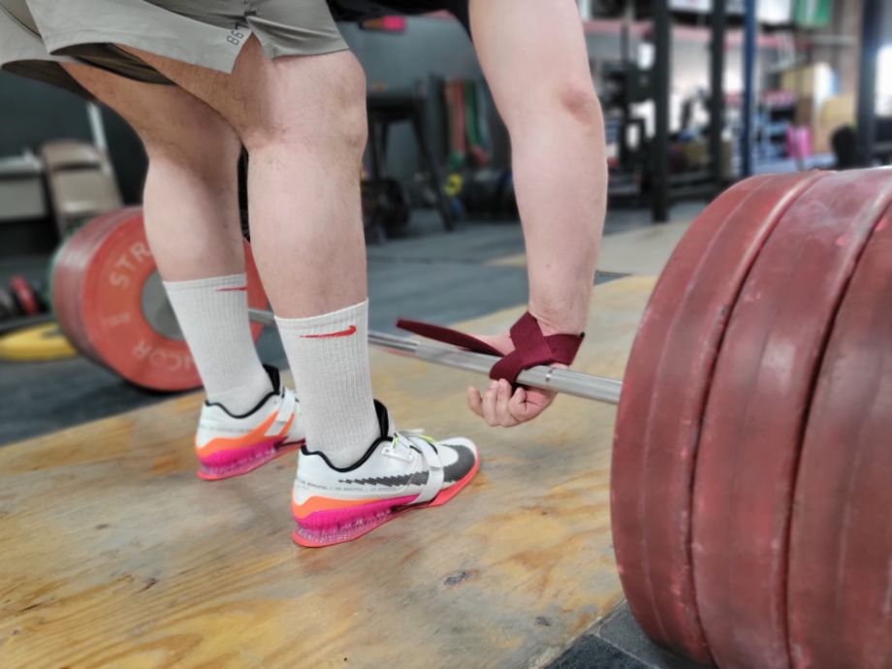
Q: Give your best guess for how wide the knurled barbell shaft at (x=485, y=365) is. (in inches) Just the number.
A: 1.0
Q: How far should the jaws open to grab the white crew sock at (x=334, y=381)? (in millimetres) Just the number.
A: 114
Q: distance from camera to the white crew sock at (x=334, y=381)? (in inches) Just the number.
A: 53.7
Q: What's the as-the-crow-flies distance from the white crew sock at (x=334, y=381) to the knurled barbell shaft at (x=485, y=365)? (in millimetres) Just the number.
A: 234
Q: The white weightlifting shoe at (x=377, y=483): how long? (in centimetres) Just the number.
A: 31.1
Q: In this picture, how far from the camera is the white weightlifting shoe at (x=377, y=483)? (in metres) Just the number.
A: 1.468
